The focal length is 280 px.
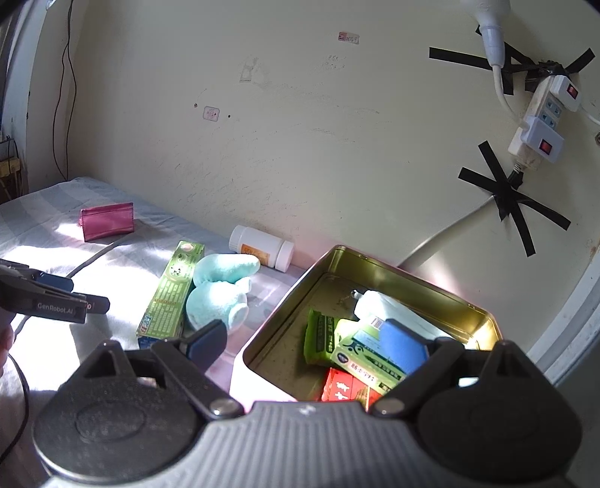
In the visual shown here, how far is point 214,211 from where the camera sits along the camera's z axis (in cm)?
49.7

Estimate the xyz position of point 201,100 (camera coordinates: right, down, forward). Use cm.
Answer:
(-18.5, -27.8, 40.7)

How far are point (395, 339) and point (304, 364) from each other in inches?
7.89

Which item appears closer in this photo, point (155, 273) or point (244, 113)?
point (155, 273)

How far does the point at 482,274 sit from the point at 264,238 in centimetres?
37.1

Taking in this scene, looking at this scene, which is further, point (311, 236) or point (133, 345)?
point (311, 236)

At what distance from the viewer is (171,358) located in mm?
77

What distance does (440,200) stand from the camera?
1.237 feet

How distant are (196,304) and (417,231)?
1.081 feet

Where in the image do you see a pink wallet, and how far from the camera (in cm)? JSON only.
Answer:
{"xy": [107, 222], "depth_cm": 37.3}

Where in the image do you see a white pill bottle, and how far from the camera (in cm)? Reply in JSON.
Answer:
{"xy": [263, 248], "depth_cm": 44.0}

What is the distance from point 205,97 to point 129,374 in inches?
18.87

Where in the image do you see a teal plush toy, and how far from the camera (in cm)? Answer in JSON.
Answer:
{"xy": [221, 288], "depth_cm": 28.3}

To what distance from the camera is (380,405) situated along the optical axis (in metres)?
0.057

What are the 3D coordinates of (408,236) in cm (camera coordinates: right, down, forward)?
(15.8, -3.5, 41.6)

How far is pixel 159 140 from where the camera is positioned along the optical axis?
462mm

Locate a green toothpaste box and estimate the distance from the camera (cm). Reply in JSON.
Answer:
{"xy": [172, 288], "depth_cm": 29.7}

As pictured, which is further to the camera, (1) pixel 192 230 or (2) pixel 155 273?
(1) pixel 192 230

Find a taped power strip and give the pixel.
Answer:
(540,121)

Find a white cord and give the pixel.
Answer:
(439, 244)

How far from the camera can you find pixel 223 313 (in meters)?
0.267

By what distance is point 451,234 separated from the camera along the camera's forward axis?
0.393m

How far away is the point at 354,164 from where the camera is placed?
39.3 cm
